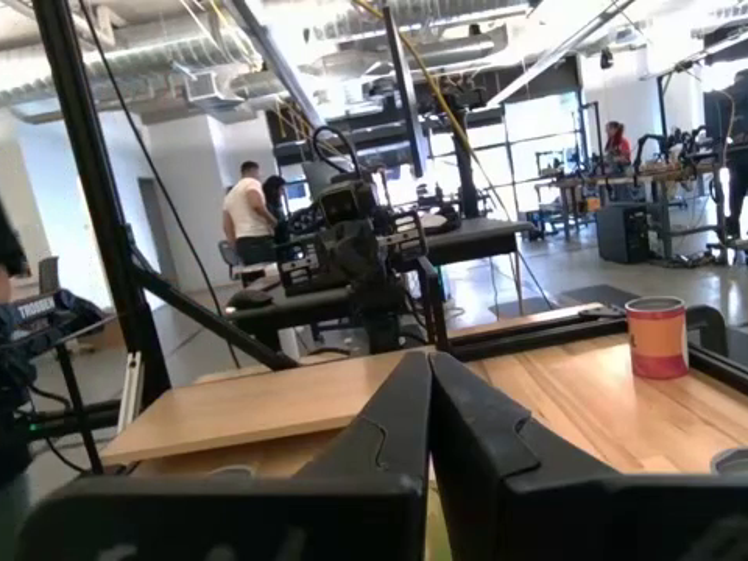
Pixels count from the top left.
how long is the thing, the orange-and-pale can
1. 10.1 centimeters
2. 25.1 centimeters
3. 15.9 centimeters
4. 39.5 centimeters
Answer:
1
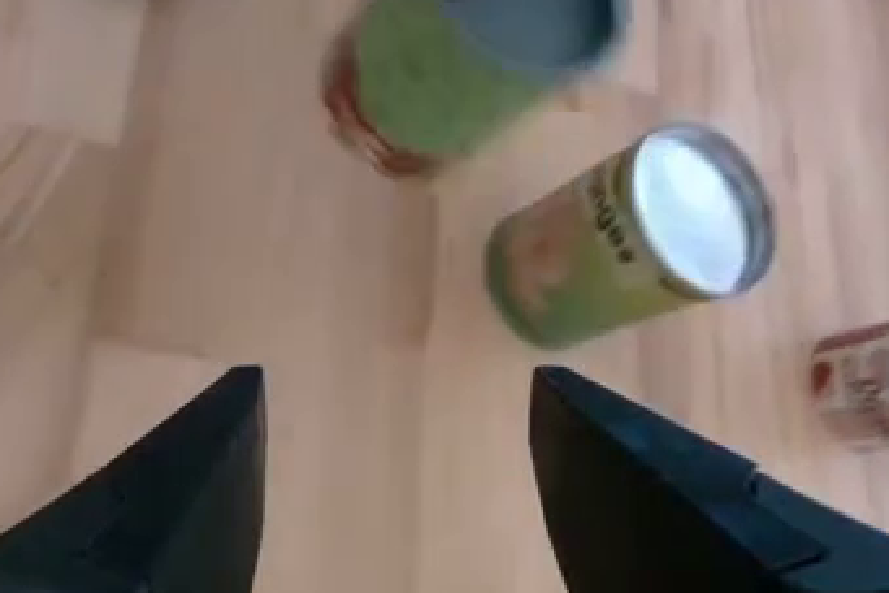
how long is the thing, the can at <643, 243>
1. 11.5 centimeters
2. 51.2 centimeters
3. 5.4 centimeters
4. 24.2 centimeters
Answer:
1
